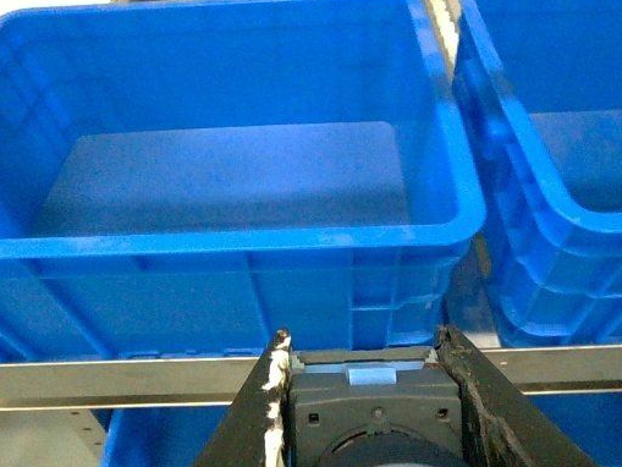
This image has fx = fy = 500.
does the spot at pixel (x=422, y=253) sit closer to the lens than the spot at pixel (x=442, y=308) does Yes.
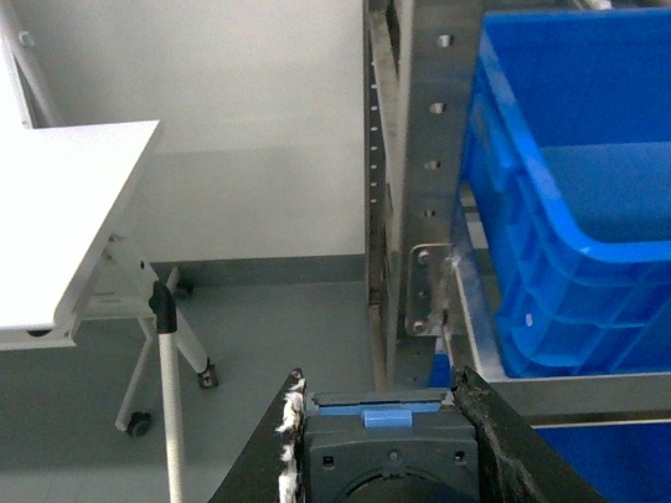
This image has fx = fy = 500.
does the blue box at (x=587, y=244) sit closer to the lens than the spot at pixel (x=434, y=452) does No.
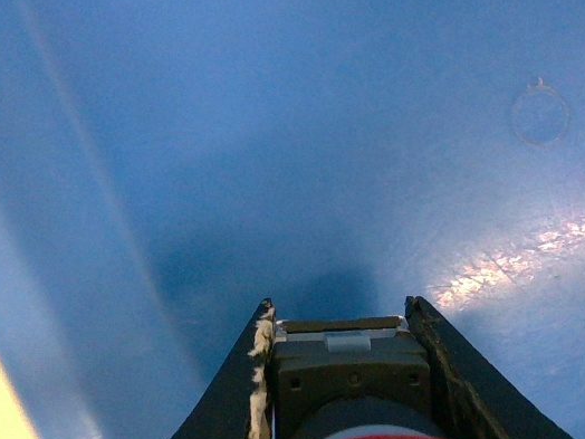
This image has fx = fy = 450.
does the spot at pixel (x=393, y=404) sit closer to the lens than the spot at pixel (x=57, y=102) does Yes.
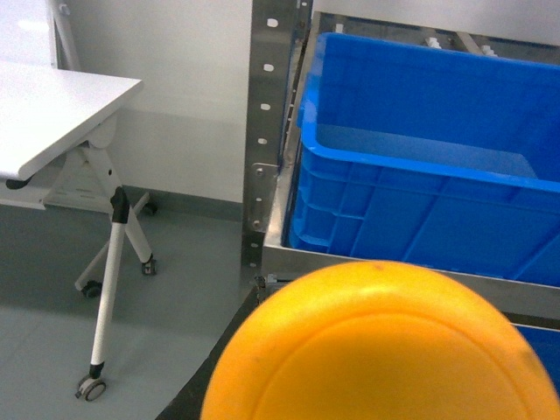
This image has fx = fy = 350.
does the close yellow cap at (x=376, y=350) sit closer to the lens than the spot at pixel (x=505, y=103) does Yes.
